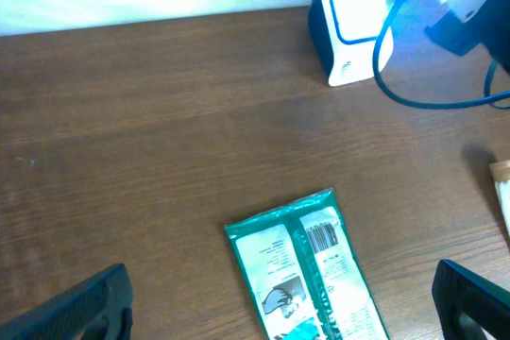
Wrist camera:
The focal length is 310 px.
Project the fingertip-to-barcode vector onto the approach axis: how long is it, in cm? Digits only.
22.7
Relative to the TCP, is the barcode off to the right? Answer yes or no.
yes
